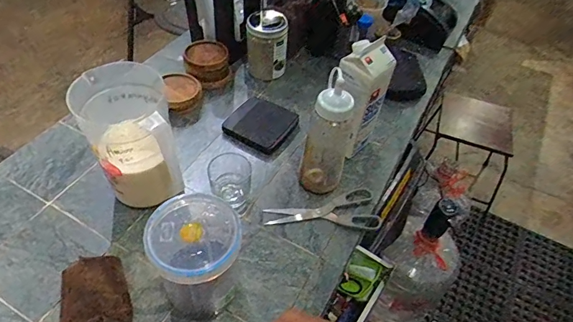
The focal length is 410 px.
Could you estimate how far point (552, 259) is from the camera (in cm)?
192.3

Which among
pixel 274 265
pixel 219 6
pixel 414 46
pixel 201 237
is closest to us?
pixel 201 237

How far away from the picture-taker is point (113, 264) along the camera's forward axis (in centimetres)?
62.2

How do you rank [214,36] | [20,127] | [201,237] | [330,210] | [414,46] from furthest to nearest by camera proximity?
[20,127] > [414,46] > [214,36] > [330,210] > [201,237]

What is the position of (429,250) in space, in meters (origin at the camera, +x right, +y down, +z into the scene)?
(0.457, 0.288, 1.299)

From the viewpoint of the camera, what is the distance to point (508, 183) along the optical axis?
2.109 meters

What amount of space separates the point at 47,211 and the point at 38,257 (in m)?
0.088

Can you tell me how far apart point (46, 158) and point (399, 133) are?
71.7cm

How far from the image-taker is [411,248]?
132.0 centimetres

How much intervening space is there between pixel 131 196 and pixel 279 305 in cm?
29.7

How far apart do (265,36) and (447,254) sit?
35.49 inches

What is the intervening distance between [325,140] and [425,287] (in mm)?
911

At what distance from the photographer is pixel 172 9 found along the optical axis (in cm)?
148.3

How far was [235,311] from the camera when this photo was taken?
1.952 feet

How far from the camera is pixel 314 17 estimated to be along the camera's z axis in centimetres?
94.4

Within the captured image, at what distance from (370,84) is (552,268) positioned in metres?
1.750

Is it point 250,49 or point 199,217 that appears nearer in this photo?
point 199,217

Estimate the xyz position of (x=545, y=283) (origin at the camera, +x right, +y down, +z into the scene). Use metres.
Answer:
(1.171, 0.555, 1.835)

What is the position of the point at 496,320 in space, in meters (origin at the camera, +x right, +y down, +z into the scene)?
(0.862, 0.655, 1.668)

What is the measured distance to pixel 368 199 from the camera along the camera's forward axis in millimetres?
746

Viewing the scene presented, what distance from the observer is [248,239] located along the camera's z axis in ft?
2.219

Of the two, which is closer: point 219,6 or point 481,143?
point 219,6

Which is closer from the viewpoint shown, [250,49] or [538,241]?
[250,49]
